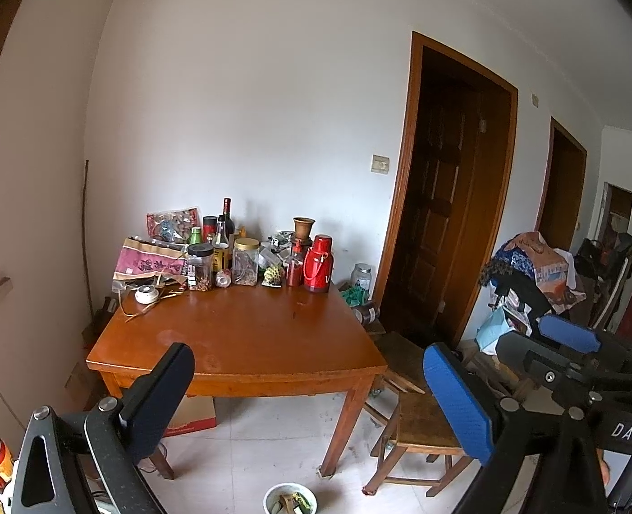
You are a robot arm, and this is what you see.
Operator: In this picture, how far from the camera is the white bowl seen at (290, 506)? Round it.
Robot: ~0.7 metres
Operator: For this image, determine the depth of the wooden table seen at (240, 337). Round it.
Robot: ~0.7 metres
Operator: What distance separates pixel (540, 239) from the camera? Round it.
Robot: ~1.6 metres
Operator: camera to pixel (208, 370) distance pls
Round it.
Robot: ~0.6 metres
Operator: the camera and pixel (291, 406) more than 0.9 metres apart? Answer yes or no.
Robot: yes
